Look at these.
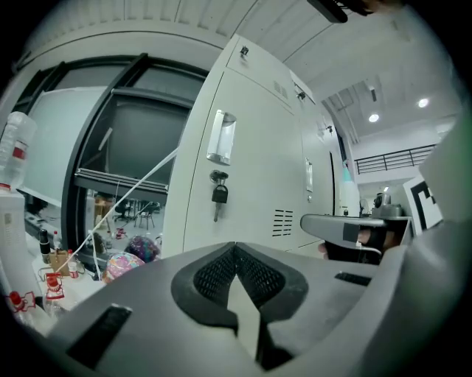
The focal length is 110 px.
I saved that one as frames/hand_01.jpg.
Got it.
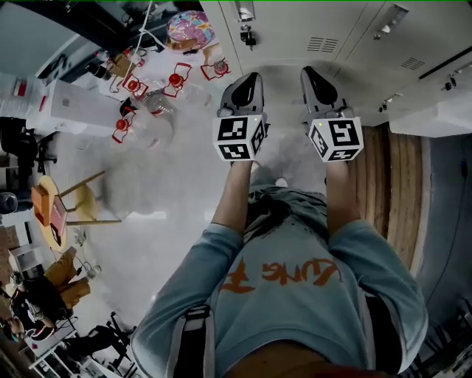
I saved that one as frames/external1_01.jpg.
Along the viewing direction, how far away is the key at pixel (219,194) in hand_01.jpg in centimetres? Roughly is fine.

16 centimeters

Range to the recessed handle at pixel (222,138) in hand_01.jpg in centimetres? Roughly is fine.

19 centimeters

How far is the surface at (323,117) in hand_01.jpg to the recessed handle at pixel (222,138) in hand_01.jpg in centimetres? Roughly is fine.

74 centimeters

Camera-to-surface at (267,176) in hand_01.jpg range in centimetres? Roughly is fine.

23 centimeters

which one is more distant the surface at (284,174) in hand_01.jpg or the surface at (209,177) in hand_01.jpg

the surface at (284,174) in hand_01.jpg

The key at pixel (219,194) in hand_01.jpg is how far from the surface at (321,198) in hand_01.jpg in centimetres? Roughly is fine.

39 centimeters

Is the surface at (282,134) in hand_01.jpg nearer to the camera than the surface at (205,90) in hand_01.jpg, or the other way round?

the surface at (205,90) in hand_01.jpg

